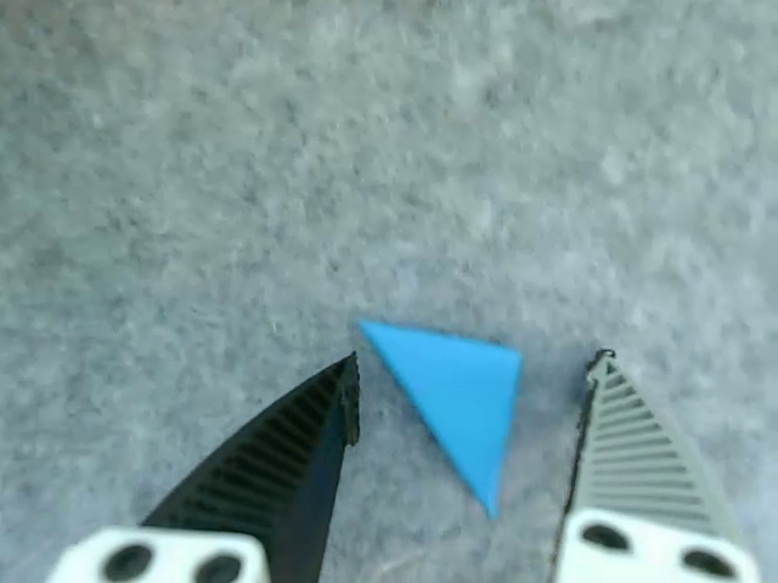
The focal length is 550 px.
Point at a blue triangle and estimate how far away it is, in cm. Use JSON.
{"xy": [452, 390], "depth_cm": 11.2}
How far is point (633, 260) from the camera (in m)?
0.120
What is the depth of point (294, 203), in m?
0.125
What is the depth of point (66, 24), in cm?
12.9
